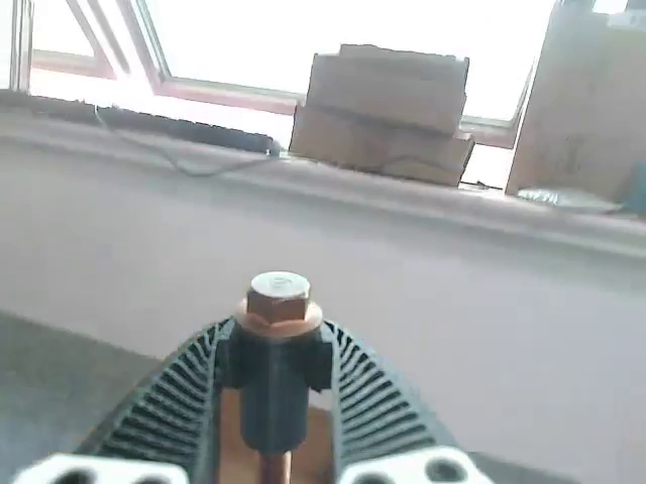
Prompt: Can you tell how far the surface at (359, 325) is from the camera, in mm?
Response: 506 mm

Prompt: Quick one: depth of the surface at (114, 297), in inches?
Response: 23.0 in

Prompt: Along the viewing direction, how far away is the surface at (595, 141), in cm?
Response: 41.6 cm

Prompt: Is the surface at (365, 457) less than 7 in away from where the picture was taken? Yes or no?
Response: yes

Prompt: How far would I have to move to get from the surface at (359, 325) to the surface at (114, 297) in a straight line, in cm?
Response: 31.8 cm

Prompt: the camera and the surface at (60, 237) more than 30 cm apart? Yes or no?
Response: yes

